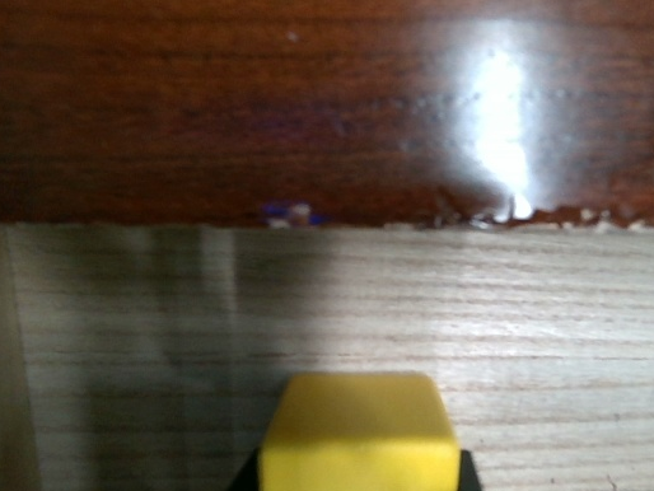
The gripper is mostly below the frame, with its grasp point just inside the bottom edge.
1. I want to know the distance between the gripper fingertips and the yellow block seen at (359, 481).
4.1 cm
